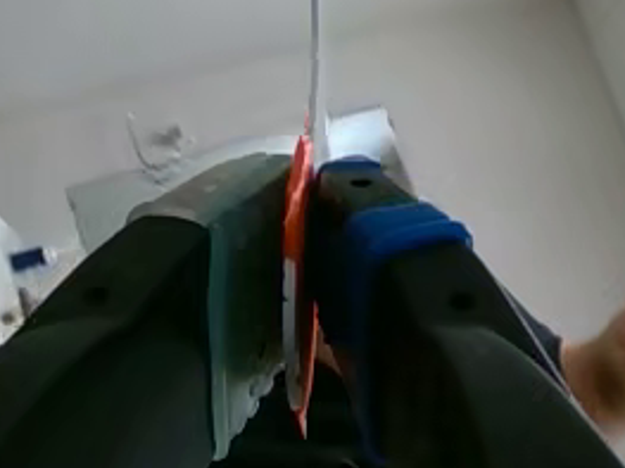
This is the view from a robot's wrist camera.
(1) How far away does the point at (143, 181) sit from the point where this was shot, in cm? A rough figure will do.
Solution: 247 cm.
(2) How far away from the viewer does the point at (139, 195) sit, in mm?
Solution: Maybe 2471 mm.
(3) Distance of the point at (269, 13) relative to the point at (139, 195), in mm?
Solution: Estimated: 612 mm.
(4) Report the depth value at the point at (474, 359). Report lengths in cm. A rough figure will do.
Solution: Around 8 cm.
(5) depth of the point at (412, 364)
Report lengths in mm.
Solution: It's roughly 91 mm from the lens.
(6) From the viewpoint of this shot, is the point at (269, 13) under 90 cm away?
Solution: Nope.
